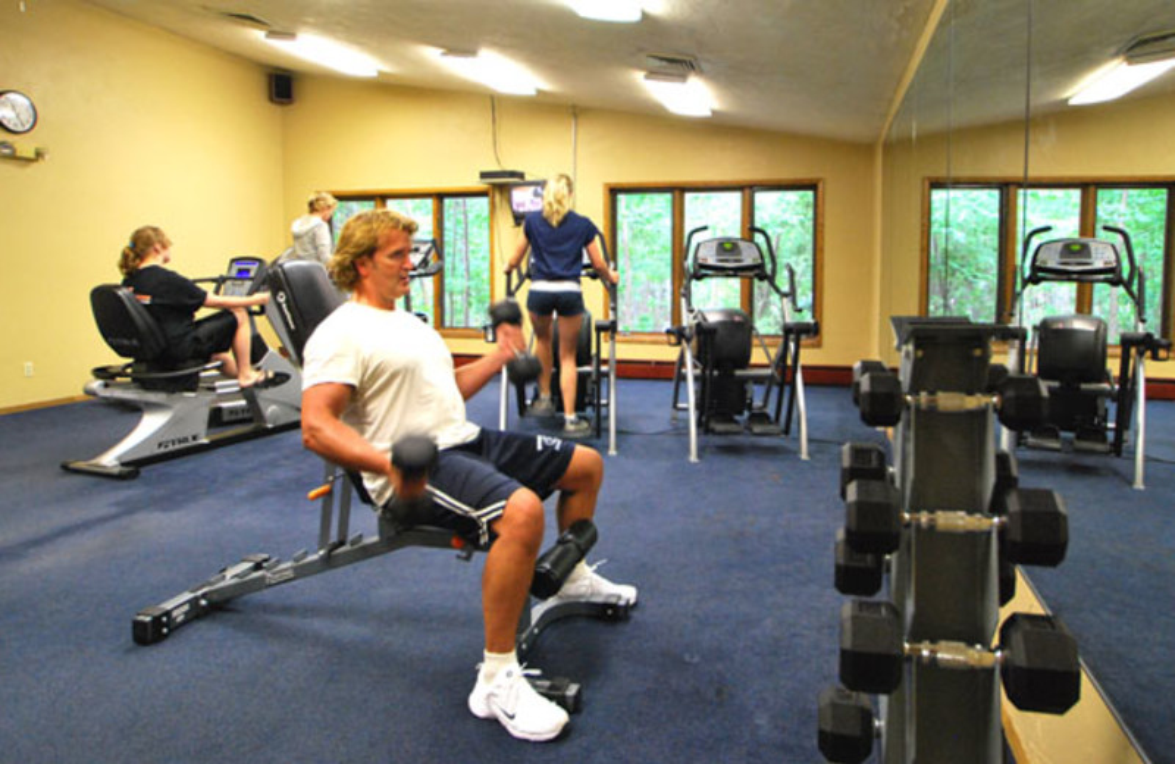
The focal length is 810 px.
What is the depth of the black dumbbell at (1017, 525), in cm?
117.1
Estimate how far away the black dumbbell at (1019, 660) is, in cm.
113.3
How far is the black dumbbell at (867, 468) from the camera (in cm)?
139.9
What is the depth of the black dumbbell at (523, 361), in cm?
223.7
